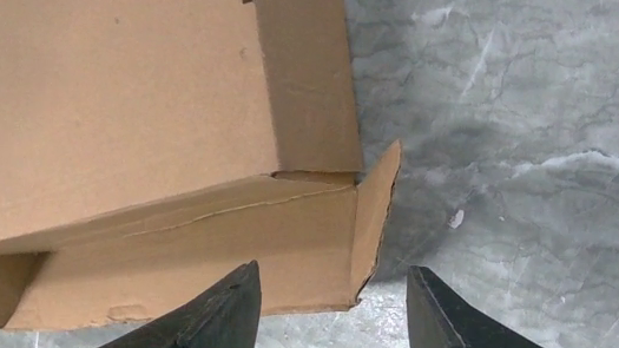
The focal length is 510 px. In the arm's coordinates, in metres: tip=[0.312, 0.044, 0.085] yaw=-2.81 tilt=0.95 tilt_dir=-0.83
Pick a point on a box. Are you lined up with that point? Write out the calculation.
Box: at (130, 64)
Going straight down, the gripper lands at: (430, 251)
Error right in the picture ≈ -0.104 m
Error up in the picture ≈ 0.077 m
Picture right, in the arm's axes = (cos(yaw), sin(yaw)) = (cos(-2.81), sin(-2.81)) = (-0.946, -0.326)
Picture up, in the arm's axes = (-sin(yaw), cos(yaw)) = (0.326, -0.946)
Move = error right · picture right + error up · picture up = -0.104 · (-0.946, -0.326) + 0.077 · (0.326, -0.946) = (0.123, -0.039) m
Goal = tip + move = (0.312, 0.044) + (0.123, -0.039) = (0.435, 0.005) m
Length of the move = √(0.123² + (-0.039)²) = 0.129 m
Lined up (within 0.02 m)? 0.129 ≥ 0.02, so no
